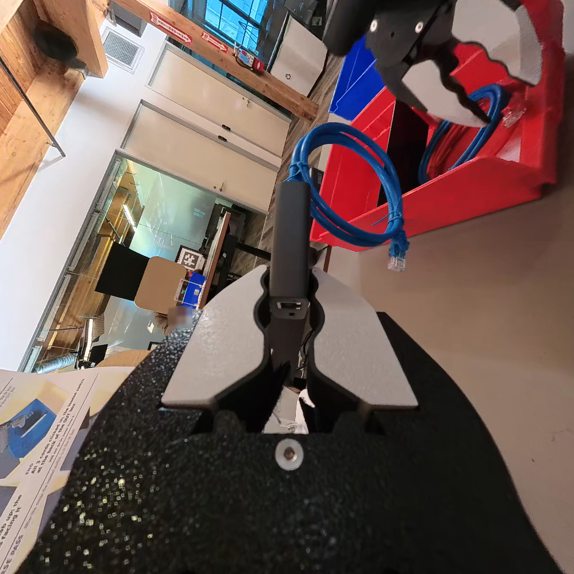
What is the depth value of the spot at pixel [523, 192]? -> 226 mm
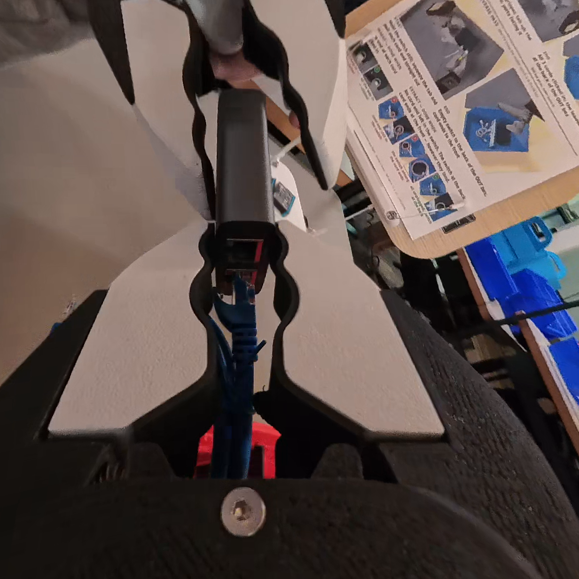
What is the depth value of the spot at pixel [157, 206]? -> 395 mm
